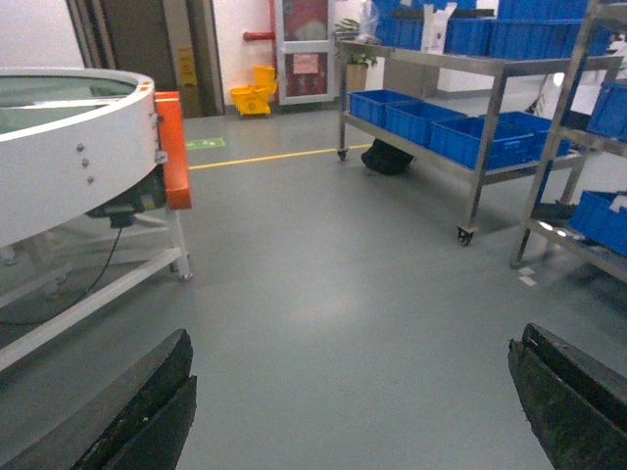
State how much farther from the camera pixel (175, 214) is than pixel (546, 442). I need it in feet.
It's 5.1 feet deeper.
State how much farther from the camera pixel (396, 35) is than pixel (169, 254). I need it in feet.
It's 2.6 feet deeper.
State how much farther from the camera pixel (489, 164) is than pixel (540, 340). I need it in feet.
It's 6.0 feet deeper.
Along the viewing direction, how far away is pixel (513, 57)? I need it in feet.
Its depth is about 6.3 feet.
how far is it pixel (513, 57) to pixel (540, 340)
I need it in feet.
approx 7.3 feet
How far is it from pixel (169, 254) over to pixel (546, 442)? I need it in feet.
About 5.7 feet, straight-line.
